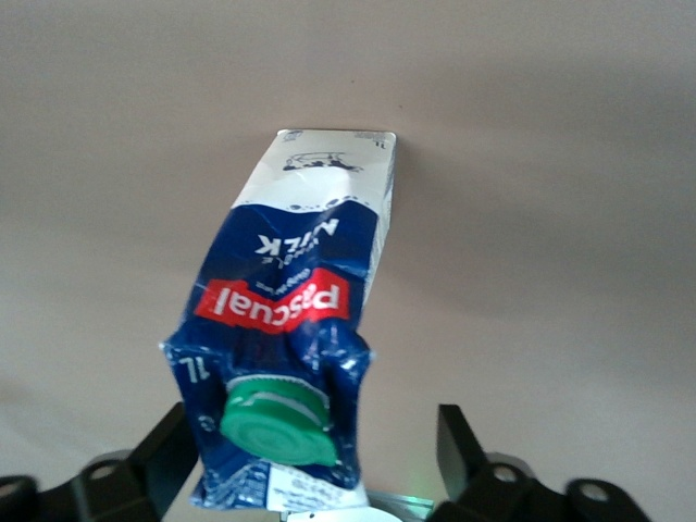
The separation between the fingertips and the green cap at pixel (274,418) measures 2 in.
